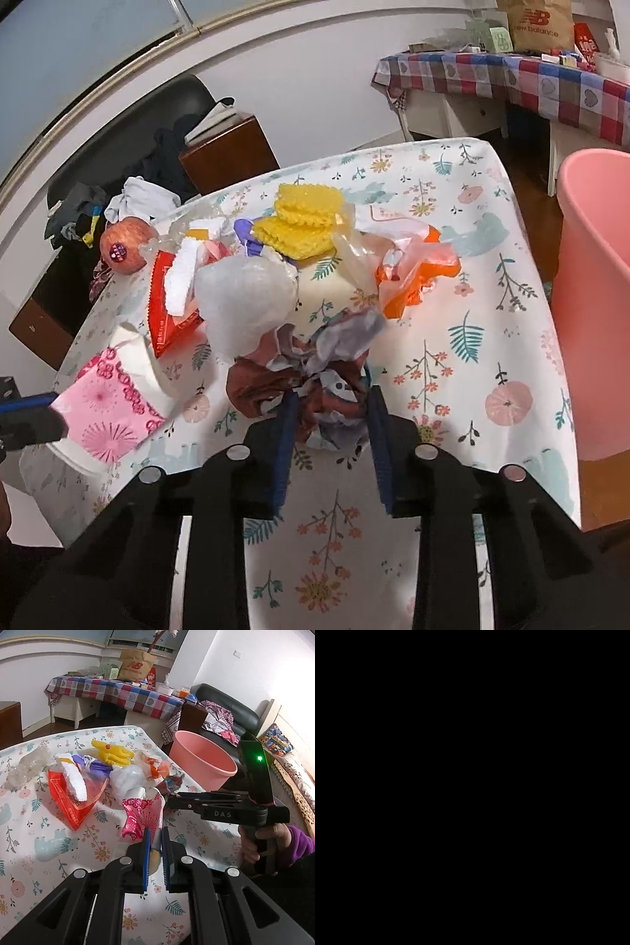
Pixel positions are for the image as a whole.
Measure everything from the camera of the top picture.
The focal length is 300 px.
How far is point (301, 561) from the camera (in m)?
0.098
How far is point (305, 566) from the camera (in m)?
0.096
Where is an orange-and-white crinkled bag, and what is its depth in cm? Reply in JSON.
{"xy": [414, 277], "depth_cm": 13.8}
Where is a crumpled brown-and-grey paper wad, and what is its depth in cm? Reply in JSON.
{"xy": [310, 383], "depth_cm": 11.8}
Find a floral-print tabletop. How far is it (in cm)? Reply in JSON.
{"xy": [485, 311], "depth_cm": 14.6}
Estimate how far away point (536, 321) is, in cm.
12.3
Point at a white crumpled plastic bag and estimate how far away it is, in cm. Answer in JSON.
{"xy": [246, 302], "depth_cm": 14.7}
